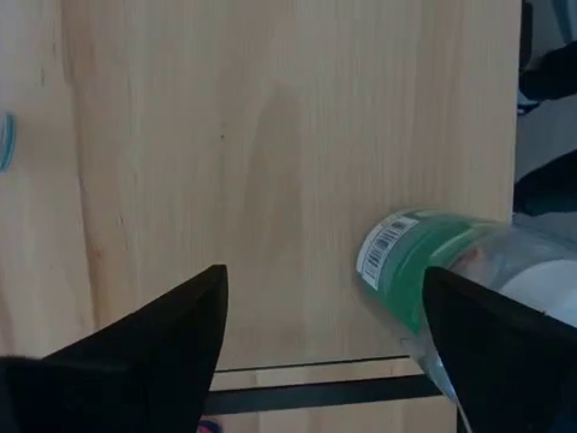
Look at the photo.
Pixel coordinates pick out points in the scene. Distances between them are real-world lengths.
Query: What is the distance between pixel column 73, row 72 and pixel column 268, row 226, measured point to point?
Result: Around 235 millimetres.
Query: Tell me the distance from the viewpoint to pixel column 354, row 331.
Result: Around 213 millimetres.
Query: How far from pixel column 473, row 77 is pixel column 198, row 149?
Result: Around 149 millimetres.
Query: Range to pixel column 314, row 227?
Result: Around 204 millimetres.
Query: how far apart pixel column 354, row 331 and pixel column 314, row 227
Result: Around 62 millimetres.
